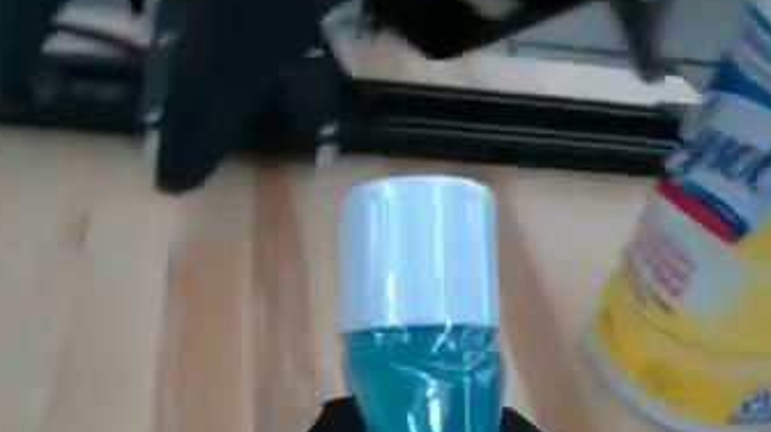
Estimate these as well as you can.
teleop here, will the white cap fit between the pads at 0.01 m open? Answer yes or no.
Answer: no
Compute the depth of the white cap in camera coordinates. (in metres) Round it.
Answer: 0.09
